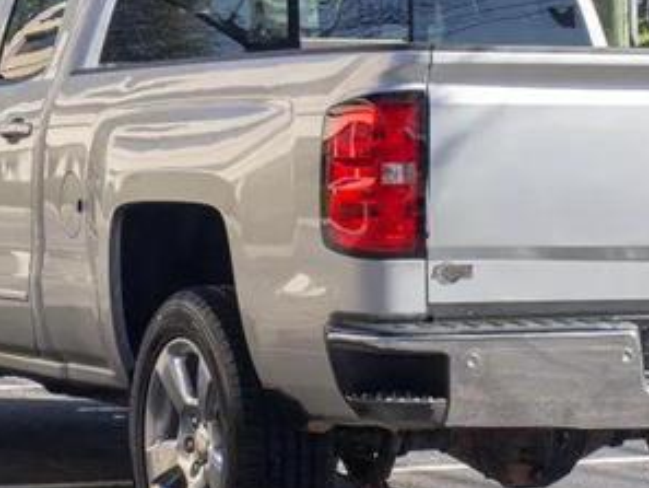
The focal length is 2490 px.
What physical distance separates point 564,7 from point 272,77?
8.34 ft

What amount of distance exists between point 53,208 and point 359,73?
6.23 feet

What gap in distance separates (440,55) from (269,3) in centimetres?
226

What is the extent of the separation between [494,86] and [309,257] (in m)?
0.68

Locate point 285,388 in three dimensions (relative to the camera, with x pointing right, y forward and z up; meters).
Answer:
(-0.11, 6.84, -0.40)

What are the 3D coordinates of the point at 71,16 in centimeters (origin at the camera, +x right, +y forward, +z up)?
(-86, 848, 77)

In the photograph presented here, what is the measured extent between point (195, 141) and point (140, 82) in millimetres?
459

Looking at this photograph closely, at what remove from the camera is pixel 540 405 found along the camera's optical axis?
6527mm

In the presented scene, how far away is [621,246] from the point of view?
6687mm

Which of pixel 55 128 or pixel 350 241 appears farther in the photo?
pixel 55 128

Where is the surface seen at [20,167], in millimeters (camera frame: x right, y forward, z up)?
(-1012, 8352, 255)

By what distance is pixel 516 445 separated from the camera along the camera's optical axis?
7.09 meters

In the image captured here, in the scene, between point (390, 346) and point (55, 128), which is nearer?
point (390, 346)

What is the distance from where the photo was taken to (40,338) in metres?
8.36

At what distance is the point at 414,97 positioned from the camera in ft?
21.0

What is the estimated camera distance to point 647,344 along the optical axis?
673 cm

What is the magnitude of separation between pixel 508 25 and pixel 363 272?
2.73 meters

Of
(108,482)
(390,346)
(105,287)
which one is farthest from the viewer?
(108,482)

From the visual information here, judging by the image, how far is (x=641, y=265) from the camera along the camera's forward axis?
6.71 metres

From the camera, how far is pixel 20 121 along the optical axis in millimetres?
8391

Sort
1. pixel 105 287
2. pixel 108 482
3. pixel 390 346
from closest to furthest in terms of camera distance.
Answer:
1. pixel 390 346
2. pixel 105 287
3. pixel 108 482

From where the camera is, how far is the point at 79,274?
796 cm
